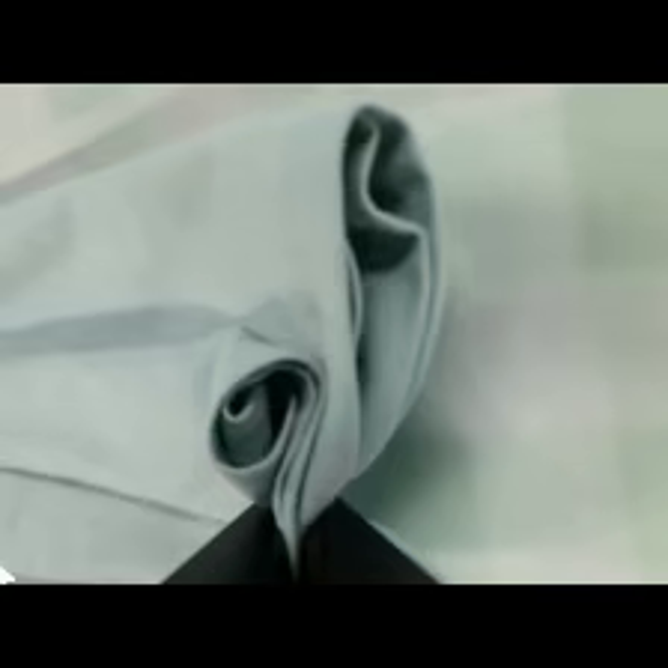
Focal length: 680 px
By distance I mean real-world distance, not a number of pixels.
The segment joining the spot at pixel (529,323) and the spot at pixel (633,317) has a length of 2.4 centimeters.
The segment joining the spot at pixel (490,207) and the spot at pixel (568,257) has a length of 2.3 centimeters.
The segment joining the spot at pixel (442,114) and the spot at pixel (445,240) has a length of 3.1 centimeters.
The distance from the camera to the spot at pixel (633,317) is 16.5 centimeters.
The estimated depth of the spot at pixel (436,153) from the camera is 17.5 centimeters.
Along the camera's viewing axis, the spot at pixel (490,207) is 17.3 centimeters out.
